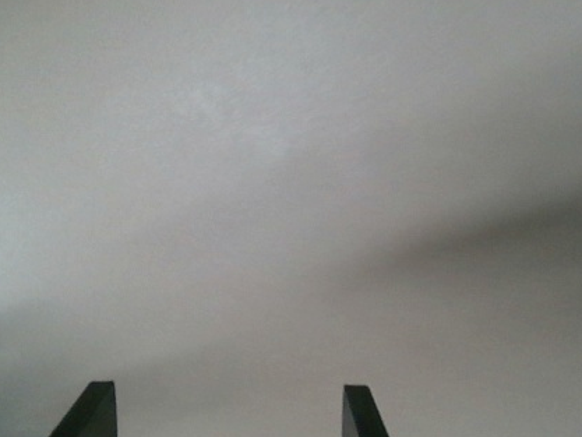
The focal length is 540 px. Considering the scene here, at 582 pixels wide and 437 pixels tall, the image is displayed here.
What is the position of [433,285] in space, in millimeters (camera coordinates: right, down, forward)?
(86, 41, 332)

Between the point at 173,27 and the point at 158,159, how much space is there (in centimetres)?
8.5

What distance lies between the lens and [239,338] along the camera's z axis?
1.225 feet

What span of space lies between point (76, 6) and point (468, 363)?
1.108 ft

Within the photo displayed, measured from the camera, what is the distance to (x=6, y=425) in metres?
0.45

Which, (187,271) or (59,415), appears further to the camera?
(59,415)

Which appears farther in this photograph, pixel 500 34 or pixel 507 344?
pixel 507 344

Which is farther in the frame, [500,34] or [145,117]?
[145,117]

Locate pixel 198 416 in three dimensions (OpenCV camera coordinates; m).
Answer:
(-0.068, 0.146, 0.397)

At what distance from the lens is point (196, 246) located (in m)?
0.36

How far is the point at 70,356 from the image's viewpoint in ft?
1.35

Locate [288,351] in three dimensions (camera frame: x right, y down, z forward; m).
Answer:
(-0.002, 0.089, 0.366)

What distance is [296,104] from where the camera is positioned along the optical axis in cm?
32.5

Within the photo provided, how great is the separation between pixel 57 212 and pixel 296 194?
0.585ft

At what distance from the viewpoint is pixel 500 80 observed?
296 mm

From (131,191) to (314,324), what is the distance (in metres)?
0.15

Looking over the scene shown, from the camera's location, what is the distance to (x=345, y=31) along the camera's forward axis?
0.31m

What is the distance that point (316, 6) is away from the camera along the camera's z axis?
1.012 ft

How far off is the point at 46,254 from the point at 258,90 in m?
0.20

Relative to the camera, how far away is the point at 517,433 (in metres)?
0.34

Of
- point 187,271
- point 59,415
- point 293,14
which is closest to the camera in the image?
point 293,14

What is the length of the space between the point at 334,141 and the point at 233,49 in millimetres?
83

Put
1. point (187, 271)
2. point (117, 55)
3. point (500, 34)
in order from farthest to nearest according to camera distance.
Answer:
point (187, 271) → point (117, 55) → point (500, 34)
